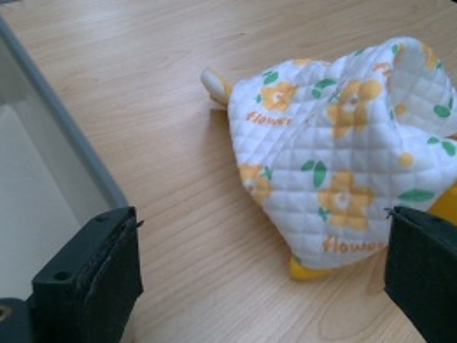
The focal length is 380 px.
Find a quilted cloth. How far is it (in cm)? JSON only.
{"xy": [344, 126], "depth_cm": 19.1}
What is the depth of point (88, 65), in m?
0.352
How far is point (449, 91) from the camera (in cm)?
22.0
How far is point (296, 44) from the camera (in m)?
0.402
